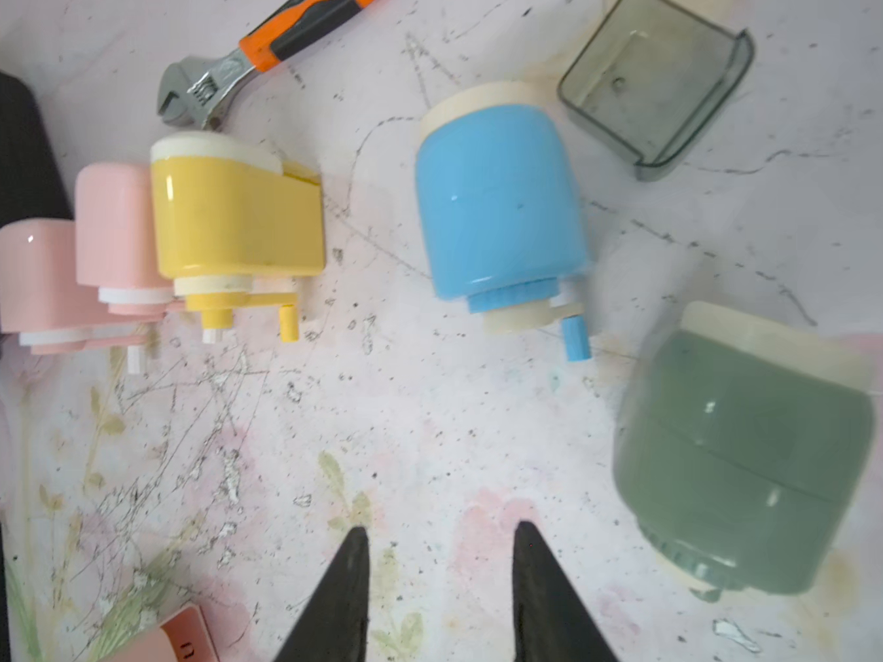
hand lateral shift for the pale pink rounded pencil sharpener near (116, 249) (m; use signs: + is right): -0.167
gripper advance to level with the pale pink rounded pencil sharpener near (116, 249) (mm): 152
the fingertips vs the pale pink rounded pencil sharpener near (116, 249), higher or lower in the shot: lower
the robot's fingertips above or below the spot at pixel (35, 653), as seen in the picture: above
